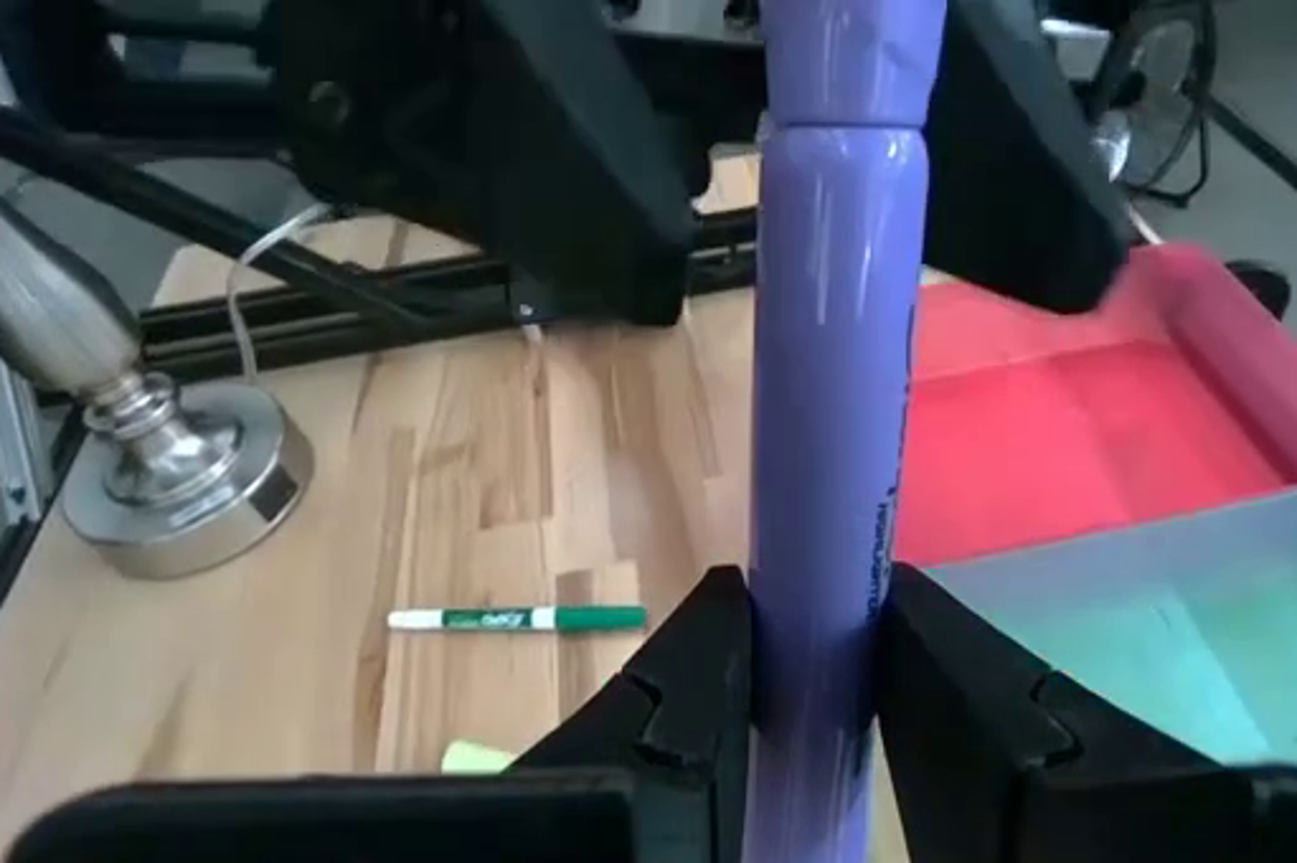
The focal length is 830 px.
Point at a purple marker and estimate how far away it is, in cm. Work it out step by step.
Location: (836, 404)
Endpoints: (755, 442), (902, 450)
Span in the image = sqrt((902 - 755)**2 + (450 - 442)**2) = 147 px
Actual span ~ 1.5 cm
Depth = focal length * actual span / span in the image = 830 * 1.5 / 147 = 8.5 cm
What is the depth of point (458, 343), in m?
0.589
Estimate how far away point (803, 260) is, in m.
0.078
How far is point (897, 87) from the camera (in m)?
0.075
